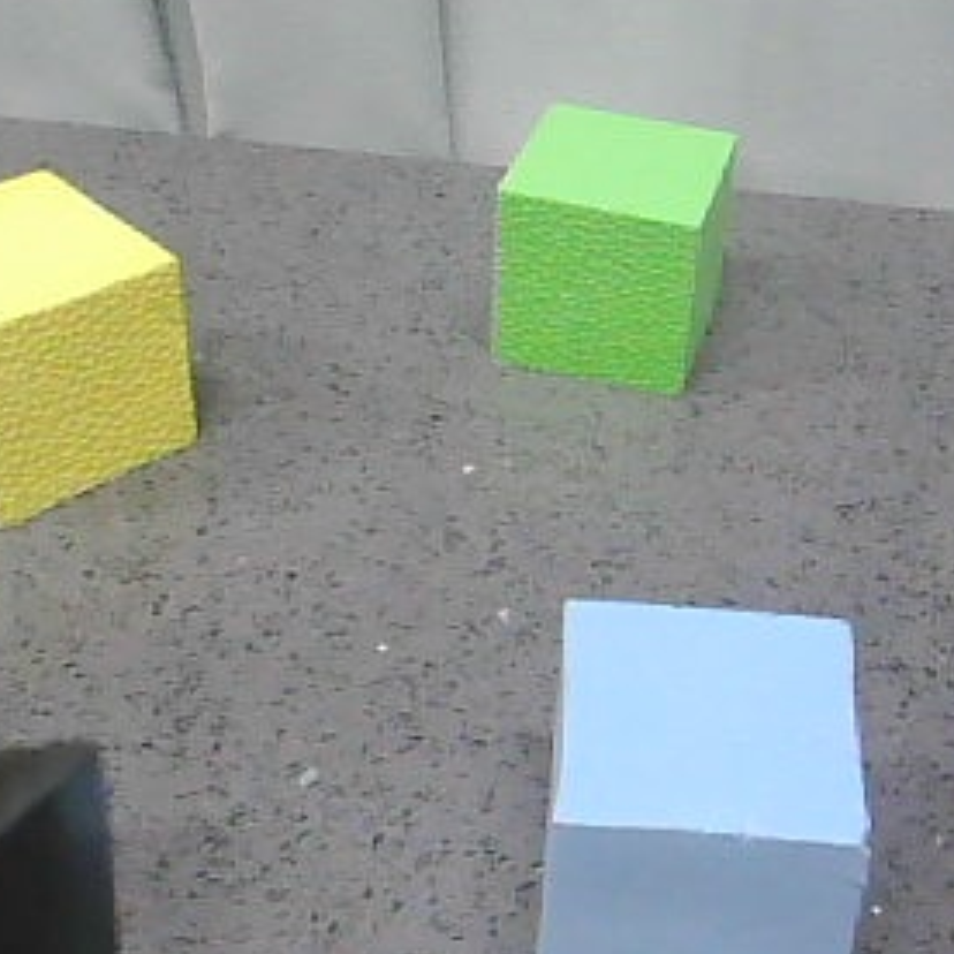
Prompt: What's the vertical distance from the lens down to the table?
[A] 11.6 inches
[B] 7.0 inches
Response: A

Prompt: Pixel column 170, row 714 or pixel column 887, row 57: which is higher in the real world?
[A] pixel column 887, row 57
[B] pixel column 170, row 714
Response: A

